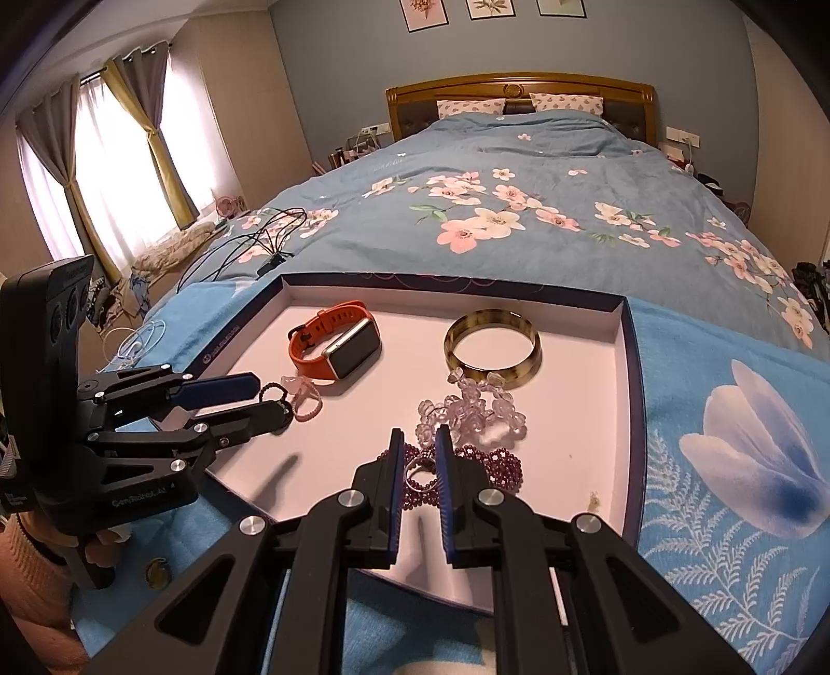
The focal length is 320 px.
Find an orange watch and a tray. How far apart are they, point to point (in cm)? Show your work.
Orange watch: pixel (358, 343), depth ≈ 20.8 cm
Tray: pixel (583, 444), depth ≈ 14.5 cm
Difference across the image ≈ 13.6 cm
Depth difference = 20.8 - 14.5 = 6.3 cm
Distance = √(difference across the image² + depth difference²) = √(13.6² + 6.3²) = 15.0 cm
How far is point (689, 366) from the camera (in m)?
0.153
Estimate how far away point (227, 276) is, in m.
0.678
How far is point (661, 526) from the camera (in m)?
0.102
